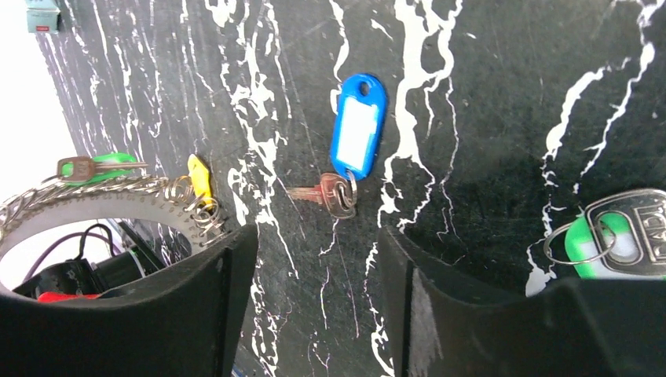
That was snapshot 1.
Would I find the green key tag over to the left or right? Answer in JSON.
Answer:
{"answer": "left"}
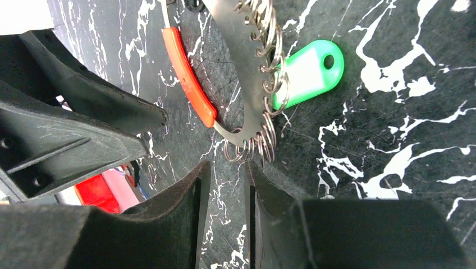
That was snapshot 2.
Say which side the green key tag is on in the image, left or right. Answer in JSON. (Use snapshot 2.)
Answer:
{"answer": "right"}
